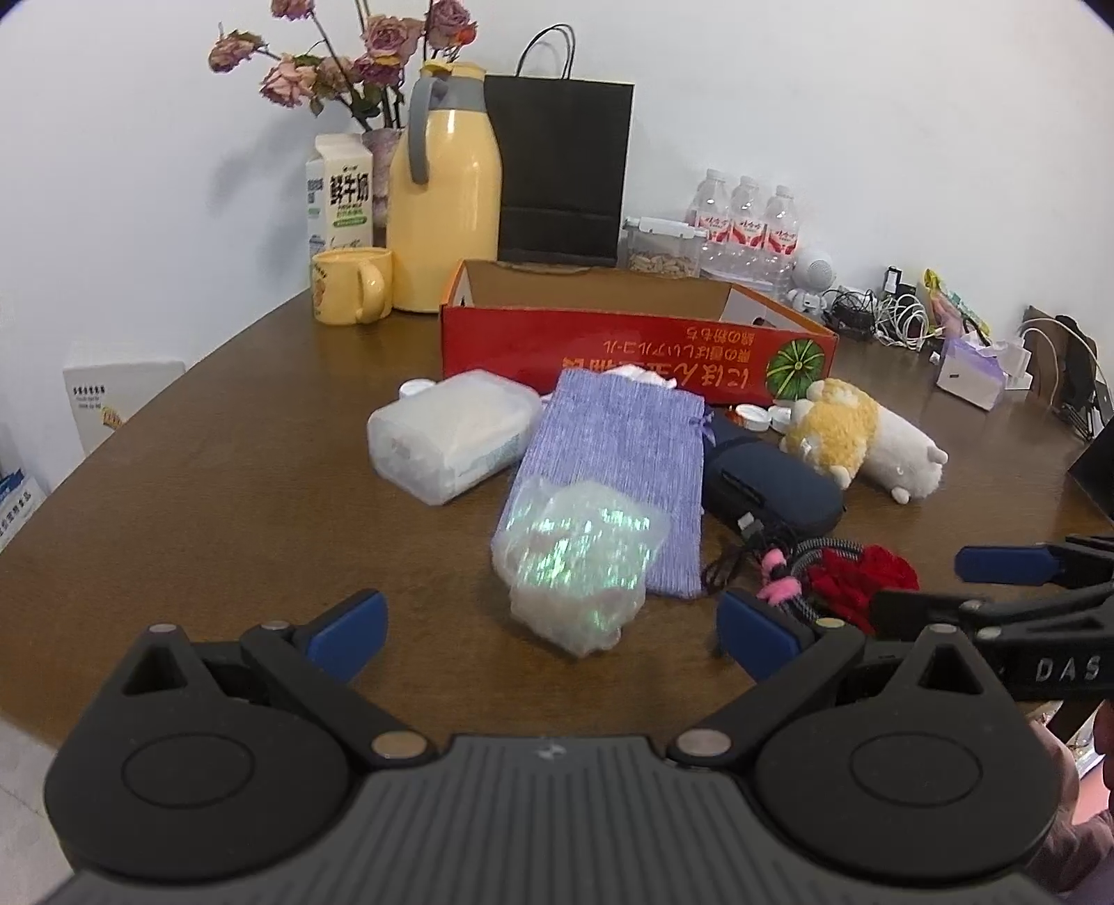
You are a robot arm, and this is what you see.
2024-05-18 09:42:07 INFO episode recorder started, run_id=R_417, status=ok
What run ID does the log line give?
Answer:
R_417
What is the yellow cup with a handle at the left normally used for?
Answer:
It is normally used for drinking beverages.
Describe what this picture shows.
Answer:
A gripper with blue-tipped jaws faces a brown table holding assorted household items, including a red cardboard box, a plush toy and a tall yellow jug, against a white wall.
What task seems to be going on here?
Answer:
A gripper seems to be getting ready to pick up or sort items on the table.
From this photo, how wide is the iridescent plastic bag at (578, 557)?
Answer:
about 5.7 cm
